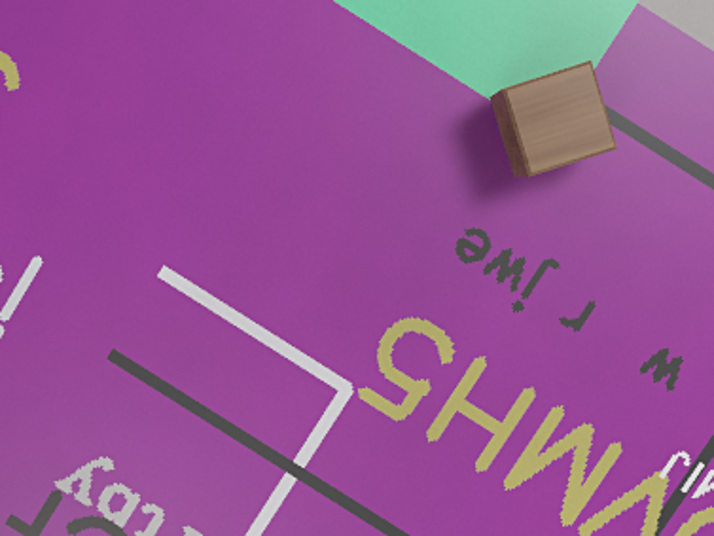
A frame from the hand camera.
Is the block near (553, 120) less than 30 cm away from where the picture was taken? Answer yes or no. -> Yes.
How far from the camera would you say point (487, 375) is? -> Roughly 20.9 cm.
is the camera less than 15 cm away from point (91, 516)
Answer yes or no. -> No.
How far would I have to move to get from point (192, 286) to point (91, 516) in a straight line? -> Roughly 6.4 cm.
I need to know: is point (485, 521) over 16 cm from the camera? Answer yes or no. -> Yes.
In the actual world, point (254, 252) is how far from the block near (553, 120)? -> Roughly 7.7 cm.
